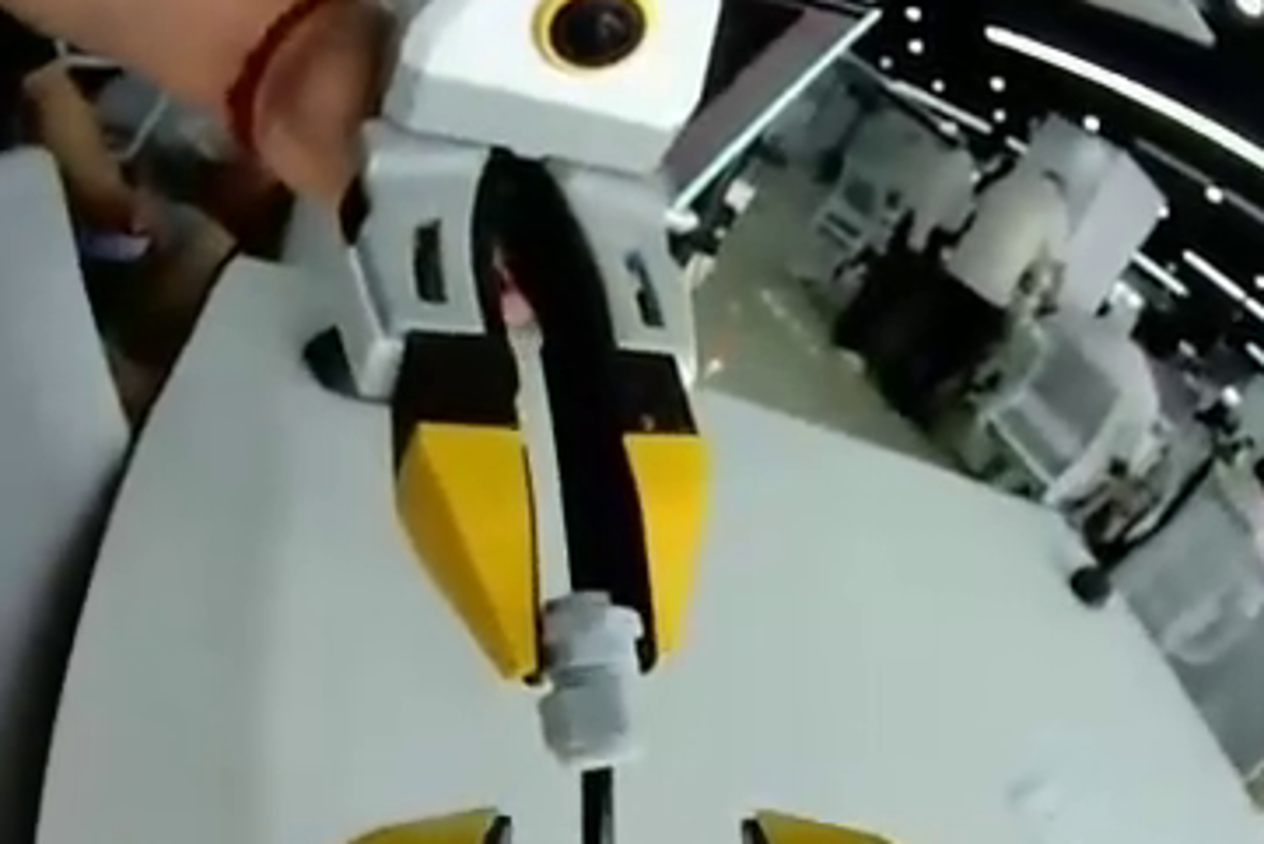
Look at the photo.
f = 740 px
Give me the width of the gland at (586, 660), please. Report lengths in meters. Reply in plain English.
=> A grasp on the gland at (586, 660) requires a jaw opening of about 0.017m.
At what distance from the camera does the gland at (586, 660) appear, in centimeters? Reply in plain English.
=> Along the camera's viewing axis, the gland at (586, 660) is 12.9cm out.
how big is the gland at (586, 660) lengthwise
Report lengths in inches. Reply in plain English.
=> The span of the gland at (586, 660) along its longest direction is 1.3in.
